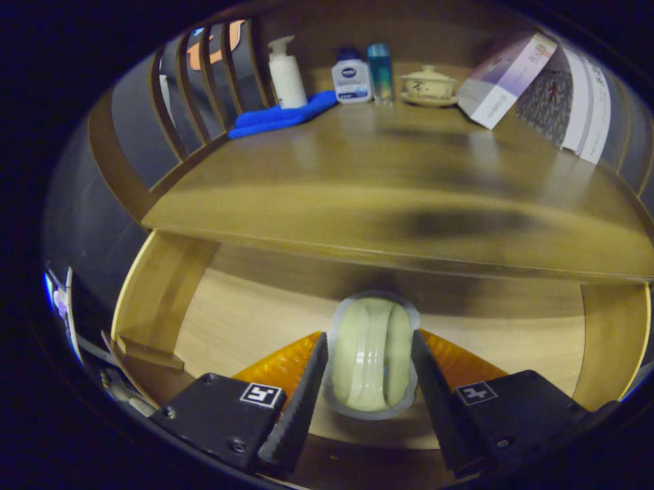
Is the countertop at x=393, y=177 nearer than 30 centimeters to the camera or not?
Yes
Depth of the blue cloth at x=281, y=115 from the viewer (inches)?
~9.7 inches
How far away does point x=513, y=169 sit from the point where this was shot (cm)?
~10.5 centimeters
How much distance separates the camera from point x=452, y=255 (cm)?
~7.9 centimeters
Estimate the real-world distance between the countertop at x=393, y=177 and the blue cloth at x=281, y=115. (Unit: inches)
~9.1 inches
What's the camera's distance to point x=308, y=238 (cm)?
~10.4 centimeters
